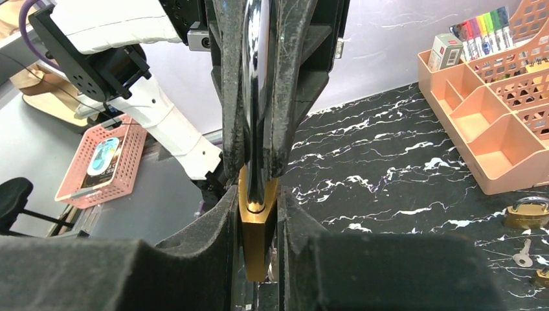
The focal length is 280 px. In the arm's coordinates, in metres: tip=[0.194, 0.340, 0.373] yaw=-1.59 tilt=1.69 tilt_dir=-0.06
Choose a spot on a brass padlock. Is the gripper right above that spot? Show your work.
Brass padlock: pixel (529, 210)
Where the gripper would land: below the picture
Gap right in the picture ≈ 0.266 m
Gap up in the picture ≈ 0.126 m
Picture right, in the arm's axes = (cos(yaw), sin(yaw)) = (cos(-1.59), sin(-1.59)) = (-0.019, -1.000)
Picture up, in the arm's axes = (-sin(yaw), cos(yaw)) = (1.000, -0.019)
Move = gap right × picture right + gap up × picture up = 0.266 × (-0.019, -1.000) + 0.126 × (1.000, -0.019) = (0.121, -0.268) m
New position = tip + move = (0.194, 0.340) + (0.121, -0.268) = (0.315, 0.072) m
Length of the move = √(0.121² + (-0.268)²) = 0.294 m
Lined up (within 0.02 m)? 0.294 ≥ 0.02, so no
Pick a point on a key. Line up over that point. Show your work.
Key: pixel (521, 257)
Where the gripper would land: below the picture
Gap right in the picture ≈ 0.239 m
Gap up in the picture ≈ 0.083 m
Picture right, in the arm's axes = (cos(yaw), sin(yaw)) = (cos(-1.59), sin(-1.59)) = (-0.019, -1.000)
Picture up, in the arm's axes = (-sin(yaw), cos(yaw)) = (1.000, -0.019)
Move = gap right × picture right + gap up × picture up = 0.239 × (-0.019, -1.000) + 0.083 × (1.000, -0.019) = (0.078, -0.241) m
New position = tip + move = (0.194, 0.340) + (0.078, -0.241) = (0.272, 0.099) m
Length of the move = √(0.078² + (-0.241)²) = 0.253 m
Lined up to begin with (within 0.02 m)? 0.253 ≥ 0.02, so no
